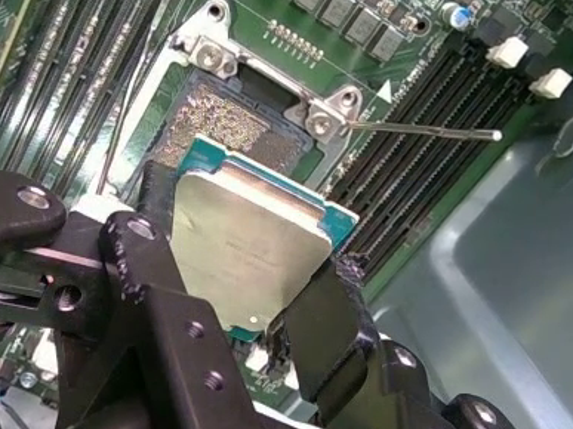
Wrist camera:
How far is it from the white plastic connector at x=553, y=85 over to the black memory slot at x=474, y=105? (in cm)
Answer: 2.5cm
